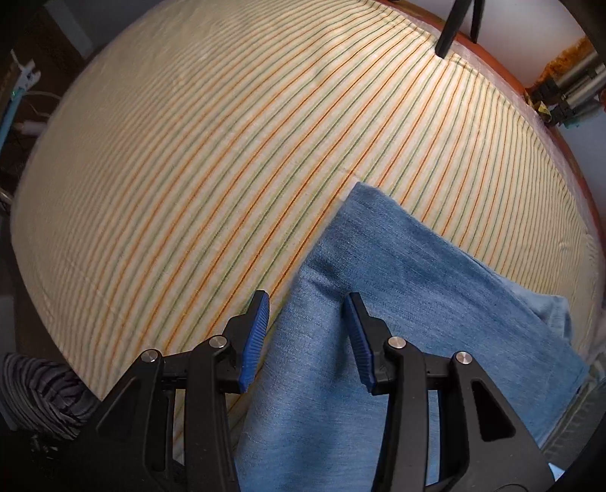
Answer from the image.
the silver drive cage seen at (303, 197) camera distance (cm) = Not in view.
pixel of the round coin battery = No round coin battery in view.
striped sheet pixel = (189, 151)
